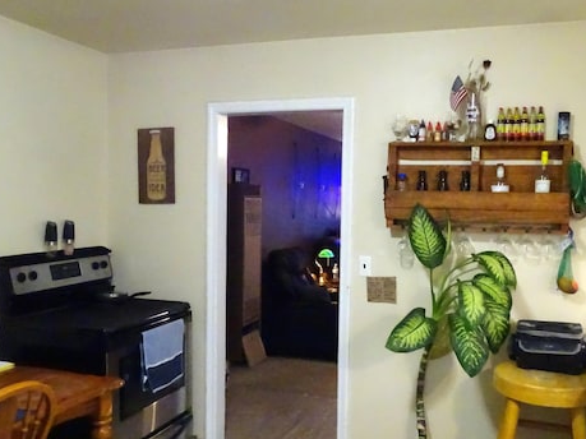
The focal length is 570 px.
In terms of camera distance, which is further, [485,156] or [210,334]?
[210,334]

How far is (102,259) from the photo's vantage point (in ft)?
11.1

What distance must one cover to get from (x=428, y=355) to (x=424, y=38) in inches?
60.9

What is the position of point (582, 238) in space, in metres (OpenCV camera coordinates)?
(1.34, 0.09, 2.53)

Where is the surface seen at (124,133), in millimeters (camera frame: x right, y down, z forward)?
(-988, -506, 3431)

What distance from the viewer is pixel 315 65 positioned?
117 inches

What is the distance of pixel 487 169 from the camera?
2.64 metres

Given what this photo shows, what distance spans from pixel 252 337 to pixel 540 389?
10.5 ft

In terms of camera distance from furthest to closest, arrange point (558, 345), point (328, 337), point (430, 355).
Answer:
point (328, 337) > point (430, 355) > point (558, 345)

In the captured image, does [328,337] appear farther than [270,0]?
Yes

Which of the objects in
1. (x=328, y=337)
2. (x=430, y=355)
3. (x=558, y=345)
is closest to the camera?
(x=558, y=345)

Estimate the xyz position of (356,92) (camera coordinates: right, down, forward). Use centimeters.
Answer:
(33, -65, 290)

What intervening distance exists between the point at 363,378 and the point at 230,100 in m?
1.67

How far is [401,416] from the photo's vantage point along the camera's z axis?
9.42ft

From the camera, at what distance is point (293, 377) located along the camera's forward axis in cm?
463

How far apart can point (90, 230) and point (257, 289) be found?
2.06 m

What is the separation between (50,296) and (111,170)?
85 cm

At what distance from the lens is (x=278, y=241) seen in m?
5.86

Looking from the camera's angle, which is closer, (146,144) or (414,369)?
(414,369)

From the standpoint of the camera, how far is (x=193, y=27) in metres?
2.85

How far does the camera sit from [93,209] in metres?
3.39

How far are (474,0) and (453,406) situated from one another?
1.89 meters

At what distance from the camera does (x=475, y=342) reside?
2.29m
